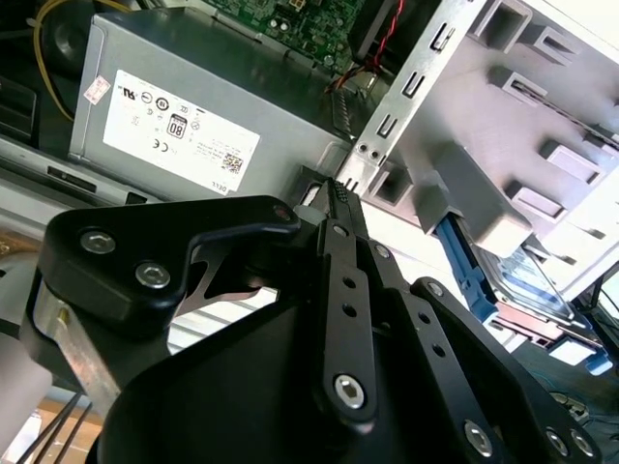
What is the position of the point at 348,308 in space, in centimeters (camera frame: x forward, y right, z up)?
(8.5, 0.9, -1.8)

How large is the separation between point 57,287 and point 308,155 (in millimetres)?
153

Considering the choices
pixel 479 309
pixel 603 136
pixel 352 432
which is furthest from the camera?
pixel 603 136

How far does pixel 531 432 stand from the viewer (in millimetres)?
75

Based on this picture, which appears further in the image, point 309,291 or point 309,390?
point 309,291

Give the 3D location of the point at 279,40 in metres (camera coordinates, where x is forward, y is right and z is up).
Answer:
(0.307, -0.024, 0.153)

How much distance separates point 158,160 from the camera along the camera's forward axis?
0.213 m

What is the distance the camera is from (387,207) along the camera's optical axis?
400mm

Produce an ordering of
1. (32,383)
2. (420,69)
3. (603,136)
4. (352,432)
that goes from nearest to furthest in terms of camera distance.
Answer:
(352,432) → (420,69) → (603,136) → (32,383)

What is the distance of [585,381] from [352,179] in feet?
6.924

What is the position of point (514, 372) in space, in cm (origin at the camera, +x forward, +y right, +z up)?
(8.8, 4.8, -3.3)

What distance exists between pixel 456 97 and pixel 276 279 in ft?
0.969

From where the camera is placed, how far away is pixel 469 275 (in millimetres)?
289

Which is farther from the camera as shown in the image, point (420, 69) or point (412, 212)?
point (412, 212)

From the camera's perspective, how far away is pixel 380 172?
340 millimetres

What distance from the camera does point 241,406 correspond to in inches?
2.40

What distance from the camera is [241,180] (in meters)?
0.217

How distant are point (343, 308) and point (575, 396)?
2.271 meters

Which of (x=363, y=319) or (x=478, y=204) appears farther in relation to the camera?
(x=478, y=204)

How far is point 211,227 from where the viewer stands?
94 millimetres

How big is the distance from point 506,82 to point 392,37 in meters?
0.179

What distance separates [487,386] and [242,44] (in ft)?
0.891

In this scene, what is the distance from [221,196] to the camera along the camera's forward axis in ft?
0.735
